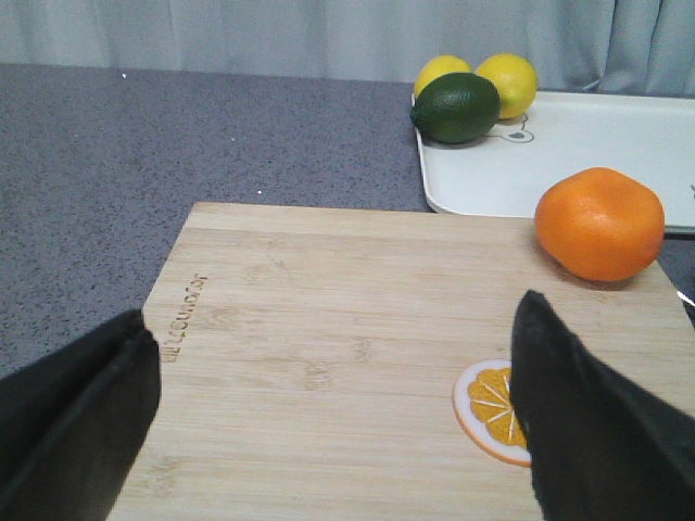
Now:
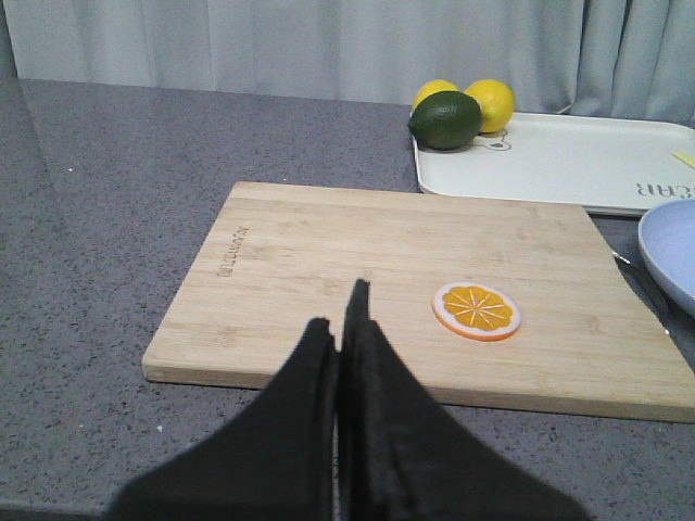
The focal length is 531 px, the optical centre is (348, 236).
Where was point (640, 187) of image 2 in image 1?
[693, 189]
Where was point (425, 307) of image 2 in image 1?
[444, 407]
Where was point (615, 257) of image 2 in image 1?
[684, 304]
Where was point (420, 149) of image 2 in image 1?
[425, 143]
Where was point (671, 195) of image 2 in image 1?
out of view
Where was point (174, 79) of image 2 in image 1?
[130, 57]
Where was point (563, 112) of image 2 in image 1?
[590, 88]
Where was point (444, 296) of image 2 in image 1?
[470, 389]
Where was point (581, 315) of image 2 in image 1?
hidden
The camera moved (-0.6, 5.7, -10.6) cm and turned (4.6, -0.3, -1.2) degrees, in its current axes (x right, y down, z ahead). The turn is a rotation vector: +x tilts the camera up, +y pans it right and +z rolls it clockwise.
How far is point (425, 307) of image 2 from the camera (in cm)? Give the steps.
In image 1: (444, 407)
Lens distortion: small
Corrected for the turn = (444, 407) rotated by (-4.6, 0.3, 1.2) degrees = (446, 458)
Disparity in y = 458 - 307 = 151 px
Pixels from centre = 458 - 236 = 222 px
Depth = (focal length * move down - pixels from centre * move ahead) / disparity = (531 * 5.7 - 222 * (-10.6)) / 151 = (3026.7 - (-2353.2)) / 151 = 5379.9 / 151 = 35.6 cm
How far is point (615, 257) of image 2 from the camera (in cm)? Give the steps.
In image 1: (684, 304)
Lens distortion: small
Corrected for the turn = (684, 304) rotated by (-4.6, 0.3, 1.2) degrees = (691, 355)
Disparity in y = 355 - 257 = 98 px
Pixels from centre = 355 - 236 = 119 px
Depth = (focal length * move down - pixels from centre * move ahead) / disparity = (531 * 5.7 - 119 * (-10.6)) / 98 = (3026.7 - (-1261.4)) / 98 = 4288.1 / 98 = 43.8 cm
